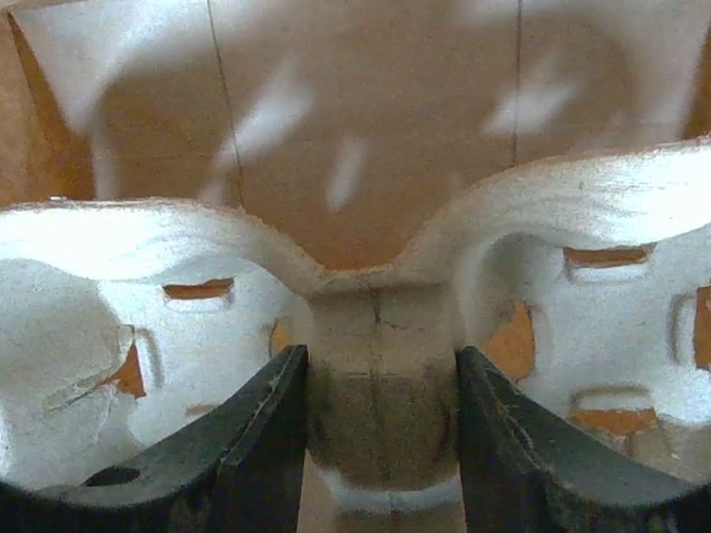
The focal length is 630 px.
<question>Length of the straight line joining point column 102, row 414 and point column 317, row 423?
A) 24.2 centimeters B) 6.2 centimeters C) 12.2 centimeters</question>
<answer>B)</answer>
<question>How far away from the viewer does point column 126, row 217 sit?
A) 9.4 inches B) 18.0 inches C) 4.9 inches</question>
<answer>C)</answer>
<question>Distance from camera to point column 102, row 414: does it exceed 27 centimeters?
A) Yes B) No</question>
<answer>B)</answer>
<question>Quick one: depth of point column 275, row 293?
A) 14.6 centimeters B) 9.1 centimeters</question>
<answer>A)</answer>
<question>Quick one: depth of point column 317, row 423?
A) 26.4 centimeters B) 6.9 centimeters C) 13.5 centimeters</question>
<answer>C)</answer>
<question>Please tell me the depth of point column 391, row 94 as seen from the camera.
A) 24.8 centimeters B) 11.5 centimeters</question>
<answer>A)</answer>
